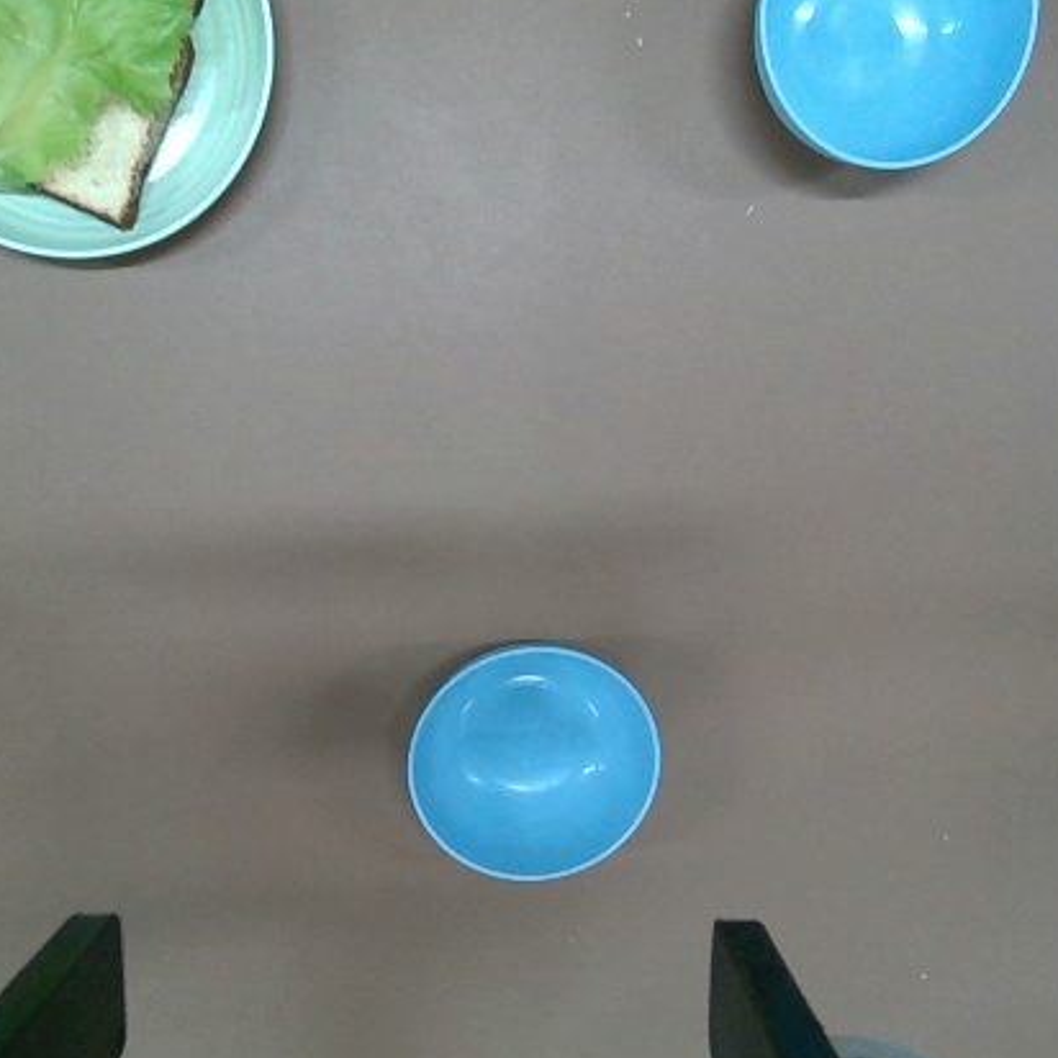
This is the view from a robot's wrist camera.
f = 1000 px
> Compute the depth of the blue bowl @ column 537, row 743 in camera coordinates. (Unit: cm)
57.1cm
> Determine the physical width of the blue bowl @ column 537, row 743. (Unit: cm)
13.5cm
